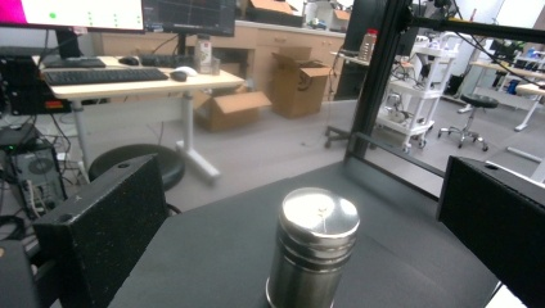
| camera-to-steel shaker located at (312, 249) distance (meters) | 0.13 |
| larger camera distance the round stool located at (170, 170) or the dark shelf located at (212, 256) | round stool |
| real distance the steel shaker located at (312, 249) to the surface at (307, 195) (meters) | 0.03 |
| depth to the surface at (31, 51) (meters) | 2.07 |
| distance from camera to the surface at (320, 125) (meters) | 2.81 |
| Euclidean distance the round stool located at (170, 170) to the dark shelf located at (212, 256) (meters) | 0.83 |
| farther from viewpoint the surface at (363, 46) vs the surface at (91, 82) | surface at (363, 46) |
